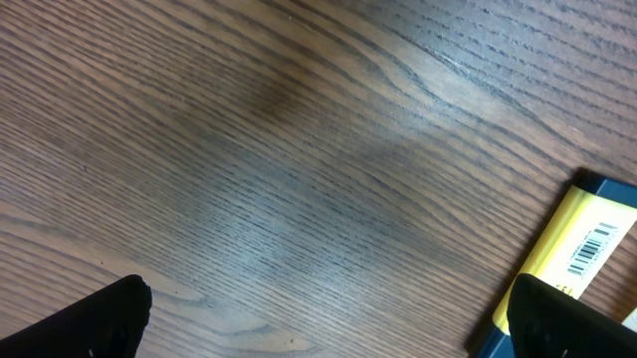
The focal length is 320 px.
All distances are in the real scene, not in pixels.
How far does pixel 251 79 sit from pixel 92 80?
0.244 feet

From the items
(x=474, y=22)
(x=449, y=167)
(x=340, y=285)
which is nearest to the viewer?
(x=474, y=22)

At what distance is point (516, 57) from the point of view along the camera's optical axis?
0.410ft

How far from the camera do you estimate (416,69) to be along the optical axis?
0.13 metres

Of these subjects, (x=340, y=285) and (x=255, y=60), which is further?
(x=340, y=285)

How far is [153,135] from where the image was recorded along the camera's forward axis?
0.496 feet

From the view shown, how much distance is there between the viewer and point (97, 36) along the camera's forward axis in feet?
0.45

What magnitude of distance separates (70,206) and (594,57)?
25.0cm

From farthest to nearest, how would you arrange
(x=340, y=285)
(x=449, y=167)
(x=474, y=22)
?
(x=340, y=285) > (x=449, y=167) > (x=474, y=22)

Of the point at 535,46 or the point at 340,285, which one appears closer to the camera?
the point at 535,46

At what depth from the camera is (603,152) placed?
134 mm

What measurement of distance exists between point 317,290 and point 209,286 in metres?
0.06

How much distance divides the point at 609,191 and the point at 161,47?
0.634ft

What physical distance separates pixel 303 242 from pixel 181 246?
0.07 meters

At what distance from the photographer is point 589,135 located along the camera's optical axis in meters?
0.13

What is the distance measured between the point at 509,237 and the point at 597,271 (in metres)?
0.04

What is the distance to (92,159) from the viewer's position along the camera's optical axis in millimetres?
159

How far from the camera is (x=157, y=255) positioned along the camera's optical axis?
17.5 cm

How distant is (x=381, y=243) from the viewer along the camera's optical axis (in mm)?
159

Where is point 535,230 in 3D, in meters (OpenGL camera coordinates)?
(0.101, -0.024, -0.149)

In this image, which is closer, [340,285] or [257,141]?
[257,141]

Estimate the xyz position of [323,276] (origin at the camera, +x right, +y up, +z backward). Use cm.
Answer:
(0.2, -5.1, -17.0)

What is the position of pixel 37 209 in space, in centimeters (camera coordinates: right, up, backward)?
(-15.3, -1.6, -17.3)
